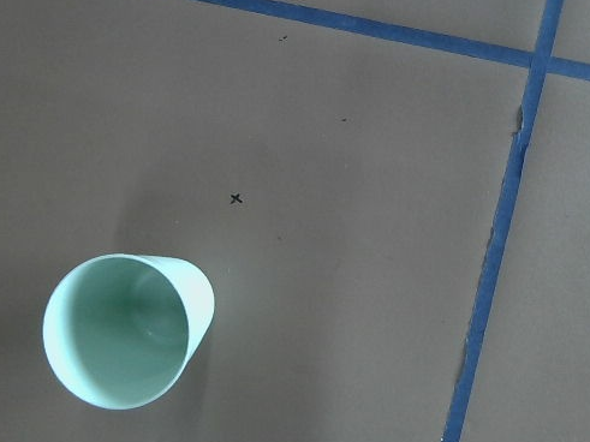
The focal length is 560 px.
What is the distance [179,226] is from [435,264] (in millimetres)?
163

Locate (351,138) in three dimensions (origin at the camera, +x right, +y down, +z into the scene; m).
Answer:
(0.035, -0.052, 0.344)

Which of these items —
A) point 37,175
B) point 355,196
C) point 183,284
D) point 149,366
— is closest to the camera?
point 183,284

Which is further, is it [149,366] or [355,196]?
[355,196]

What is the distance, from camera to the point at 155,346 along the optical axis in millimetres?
351

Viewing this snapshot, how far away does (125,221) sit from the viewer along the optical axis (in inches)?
14.29

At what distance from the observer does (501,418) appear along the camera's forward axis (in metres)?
0.341

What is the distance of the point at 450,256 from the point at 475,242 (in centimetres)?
1.8

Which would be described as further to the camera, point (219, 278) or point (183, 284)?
point (219, 278)

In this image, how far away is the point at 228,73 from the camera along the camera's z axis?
35.2cm

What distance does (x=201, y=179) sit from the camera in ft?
1.169

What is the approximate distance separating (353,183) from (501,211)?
0.302 ft

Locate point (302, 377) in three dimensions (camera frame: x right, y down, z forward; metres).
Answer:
(0.005, 0.098, 0.354)

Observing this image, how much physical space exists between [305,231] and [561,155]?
0.163 m

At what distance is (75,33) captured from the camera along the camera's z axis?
362 mm

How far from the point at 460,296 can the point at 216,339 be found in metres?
0.155

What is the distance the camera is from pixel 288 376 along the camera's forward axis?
354 mm

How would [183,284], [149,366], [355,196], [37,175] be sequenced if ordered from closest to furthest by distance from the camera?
[183,284]
[149,366]
[355,196]
[37,175]

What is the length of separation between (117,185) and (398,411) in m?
0.228

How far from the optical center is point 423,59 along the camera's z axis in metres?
0.337

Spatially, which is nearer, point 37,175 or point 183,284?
point 183,284

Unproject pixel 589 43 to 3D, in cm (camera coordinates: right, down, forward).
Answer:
(17.8, -10.7, 32.5)

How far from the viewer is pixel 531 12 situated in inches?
12.93
